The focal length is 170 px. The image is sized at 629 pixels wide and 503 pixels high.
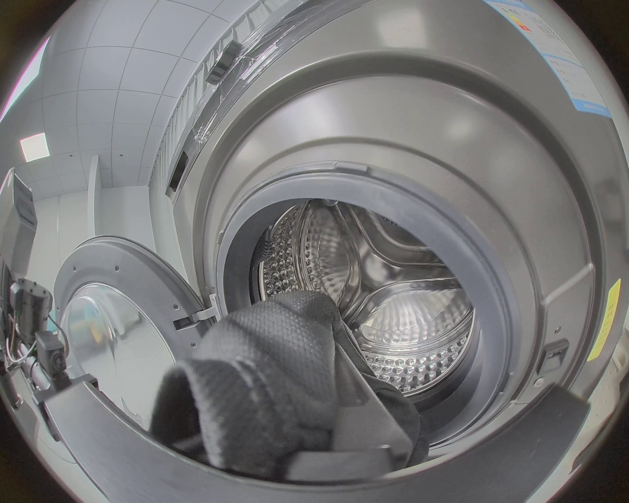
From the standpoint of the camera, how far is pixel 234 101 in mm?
124

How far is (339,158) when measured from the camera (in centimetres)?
9.9

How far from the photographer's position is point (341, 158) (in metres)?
0.098

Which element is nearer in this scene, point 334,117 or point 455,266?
point 455,266

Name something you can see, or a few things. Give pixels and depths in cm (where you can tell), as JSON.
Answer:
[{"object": "garment", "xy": [263, 374]}, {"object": "drum", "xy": [392, 294], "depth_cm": 38.4}]

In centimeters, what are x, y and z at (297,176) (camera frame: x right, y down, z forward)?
(-1.2, -5.1, 11.2)

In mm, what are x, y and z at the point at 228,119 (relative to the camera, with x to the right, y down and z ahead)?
(-87, -133, 134)

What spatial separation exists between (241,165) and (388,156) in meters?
0.139

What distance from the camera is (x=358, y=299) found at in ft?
1.434

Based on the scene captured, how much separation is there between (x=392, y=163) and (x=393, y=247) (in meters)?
0.303

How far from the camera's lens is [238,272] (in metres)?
0.230

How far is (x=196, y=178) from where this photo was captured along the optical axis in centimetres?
19.7

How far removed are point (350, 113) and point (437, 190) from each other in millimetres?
68

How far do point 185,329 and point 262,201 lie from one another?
25.3 centimetres

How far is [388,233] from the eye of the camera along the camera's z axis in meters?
0.360

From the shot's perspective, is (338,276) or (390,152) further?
(338,276)

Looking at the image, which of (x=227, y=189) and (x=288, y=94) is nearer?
(x=288, y=94)

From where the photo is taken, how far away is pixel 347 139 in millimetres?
94
